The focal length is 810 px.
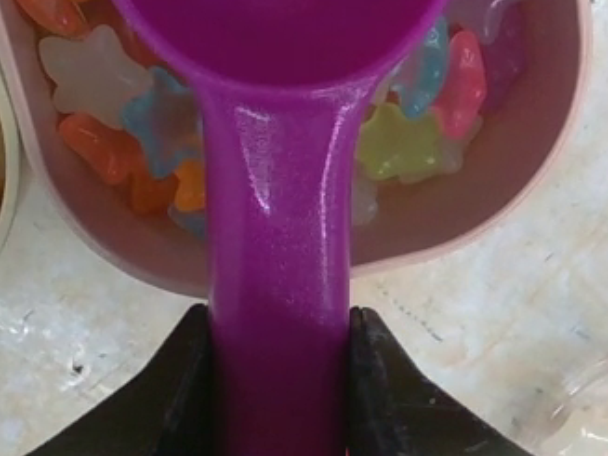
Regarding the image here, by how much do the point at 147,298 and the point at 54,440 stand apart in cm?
10.9

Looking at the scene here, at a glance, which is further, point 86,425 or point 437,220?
point 437,220

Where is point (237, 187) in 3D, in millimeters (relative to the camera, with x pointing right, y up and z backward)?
(-10, 6, -120)

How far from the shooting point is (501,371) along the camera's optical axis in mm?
217

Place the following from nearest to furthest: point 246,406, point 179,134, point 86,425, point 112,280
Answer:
point 86,425 → point 246,406 → point 179,134 → point 112,280

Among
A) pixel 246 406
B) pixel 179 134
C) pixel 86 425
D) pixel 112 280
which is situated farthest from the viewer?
pixel 112 280

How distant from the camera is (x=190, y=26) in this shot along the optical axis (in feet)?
0.379

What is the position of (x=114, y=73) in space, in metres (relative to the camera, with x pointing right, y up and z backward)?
(-0.035, 0.029, -0.149)

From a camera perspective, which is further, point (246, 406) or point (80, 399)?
point (80, 399)

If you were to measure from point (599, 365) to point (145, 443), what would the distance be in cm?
16.6

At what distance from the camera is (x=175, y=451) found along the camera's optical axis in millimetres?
86

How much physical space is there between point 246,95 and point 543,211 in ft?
0.369

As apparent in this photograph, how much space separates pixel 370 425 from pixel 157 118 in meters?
0.078

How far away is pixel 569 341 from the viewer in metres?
0.217

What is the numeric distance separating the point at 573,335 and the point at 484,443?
0.137m

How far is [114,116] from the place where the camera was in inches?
5.93

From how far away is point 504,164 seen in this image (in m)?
0.163

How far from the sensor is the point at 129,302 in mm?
195

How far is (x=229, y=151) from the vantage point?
0.119 meters

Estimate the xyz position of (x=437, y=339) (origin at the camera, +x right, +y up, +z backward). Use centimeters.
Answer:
(3.5, -2.9, -21.1)

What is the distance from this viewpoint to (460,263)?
204mm

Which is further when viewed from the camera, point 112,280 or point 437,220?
point 112,280

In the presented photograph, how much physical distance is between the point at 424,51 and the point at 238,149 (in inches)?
2.43
